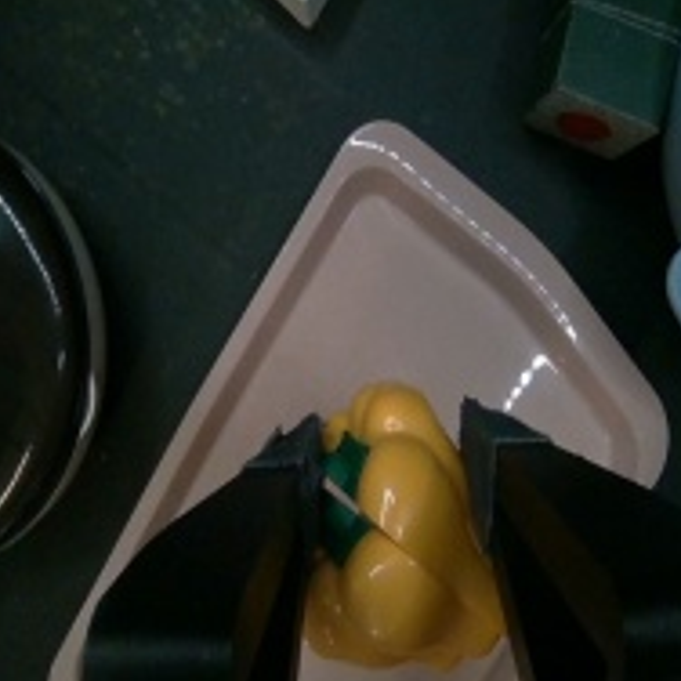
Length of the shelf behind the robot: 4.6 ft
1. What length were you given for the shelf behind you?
The shelf behind me is given as 4.6 ft long.
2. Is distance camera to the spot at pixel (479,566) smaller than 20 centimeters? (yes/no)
yes
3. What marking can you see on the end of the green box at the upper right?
There is a red round spot on the pale end of the box.
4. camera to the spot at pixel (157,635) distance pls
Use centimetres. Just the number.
7.1
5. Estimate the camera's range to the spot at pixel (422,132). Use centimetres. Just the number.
23.9
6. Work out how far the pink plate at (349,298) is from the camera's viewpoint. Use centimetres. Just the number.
24.0
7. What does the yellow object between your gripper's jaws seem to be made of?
Shiny plastic
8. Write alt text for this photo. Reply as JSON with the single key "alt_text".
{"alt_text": "Two dark gripper jaws around a glossy yellow toy pepper on a pale pinkish tray, with a dark green surface beneath."}
